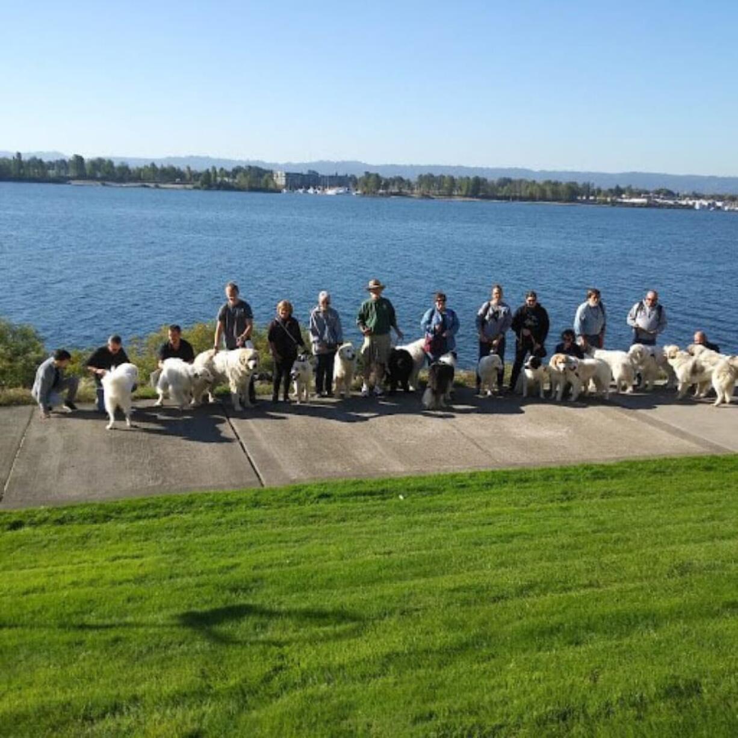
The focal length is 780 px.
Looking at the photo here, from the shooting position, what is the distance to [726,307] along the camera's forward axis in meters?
42.4

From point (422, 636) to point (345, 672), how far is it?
73 centimetres

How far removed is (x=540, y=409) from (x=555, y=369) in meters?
0.89

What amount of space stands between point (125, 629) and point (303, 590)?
147 cm

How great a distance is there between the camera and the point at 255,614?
623 cm

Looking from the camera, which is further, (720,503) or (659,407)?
(659,407)

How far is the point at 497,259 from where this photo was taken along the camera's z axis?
212 ft

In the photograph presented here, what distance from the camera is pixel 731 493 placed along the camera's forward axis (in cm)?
969

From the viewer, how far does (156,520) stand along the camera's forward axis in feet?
28.1

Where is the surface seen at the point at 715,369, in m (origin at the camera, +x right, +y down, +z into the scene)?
(6.44, 0.01, 14.50)

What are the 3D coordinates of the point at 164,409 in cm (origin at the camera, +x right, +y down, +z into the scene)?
(-348, 68, 1325)

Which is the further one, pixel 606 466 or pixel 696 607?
pixel 606 466

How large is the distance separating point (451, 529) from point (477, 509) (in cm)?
83

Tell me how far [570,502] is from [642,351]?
23.2ft

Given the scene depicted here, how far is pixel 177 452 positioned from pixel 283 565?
4.41m

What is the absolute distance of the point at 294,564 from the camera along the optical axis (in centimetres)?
717

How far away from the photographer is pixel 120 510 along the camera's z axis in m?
8.87

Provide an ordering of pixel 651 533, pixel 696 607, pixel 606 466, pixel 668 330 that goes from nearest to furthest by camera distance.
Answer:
pixel 696 607
pixel 651 533
pixel 606 466
pixel 668 330

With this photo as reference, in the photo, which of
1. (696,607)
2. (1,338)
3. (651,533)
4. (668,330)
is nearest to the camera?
(696,607)

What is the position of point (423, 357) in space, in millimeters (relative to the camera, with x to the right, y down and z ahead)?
(1048, -214, 15000)

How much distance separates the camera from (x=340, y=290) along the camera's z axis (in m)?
44.8

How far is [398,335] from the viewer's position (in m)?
14.7

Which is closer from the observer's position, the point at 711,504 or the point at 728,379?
the point at 711,504
